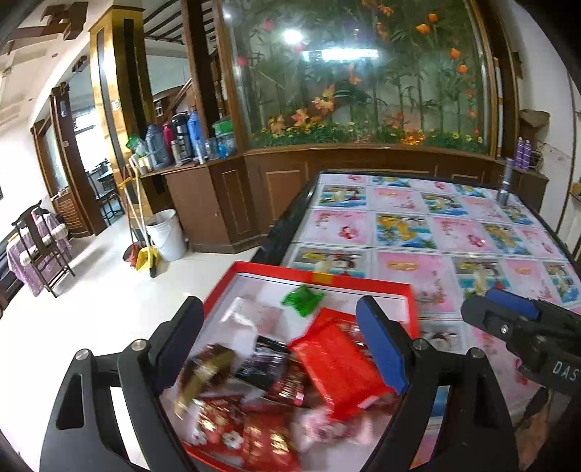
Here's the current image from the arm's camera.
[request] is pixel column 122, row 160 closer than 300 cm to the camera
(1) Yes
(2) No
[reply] 1
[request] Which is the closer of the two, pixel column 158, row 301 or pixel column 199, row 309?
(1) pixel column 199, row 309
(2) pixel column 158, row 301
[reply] 1
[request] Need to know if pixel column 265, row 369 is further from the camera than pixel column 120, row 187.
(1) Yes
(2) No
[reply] 2
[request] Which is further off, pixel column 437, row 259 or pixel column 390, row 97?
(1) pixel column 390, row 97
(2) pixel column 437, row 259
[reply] 1
